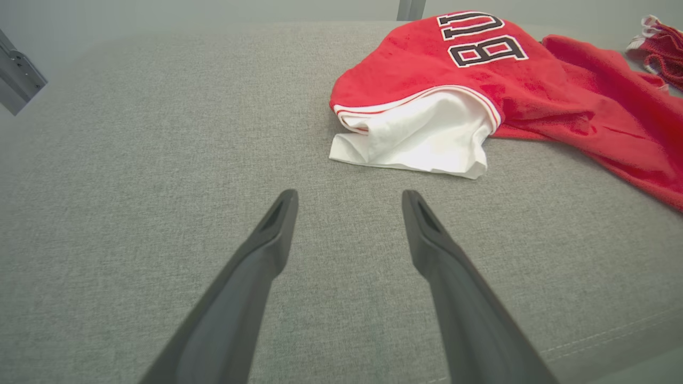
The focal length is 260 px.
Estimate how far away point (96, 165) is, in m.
0.202
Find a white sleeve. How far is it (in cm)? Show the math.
Location: (422, 138)
Opposite edges: (410, 169), (419, 93)
Apparent size = sqrt((419 - 410)**2 + (169 - 93)**2) = 77 px
Physical size ~ 6.1 cm
Distance from the camera = focal length * physical size / apparent size = 260 * 6.1 / 77 = 20.6 cm
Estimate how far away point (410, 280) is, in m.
0.169
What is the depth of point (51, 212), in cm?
17.7
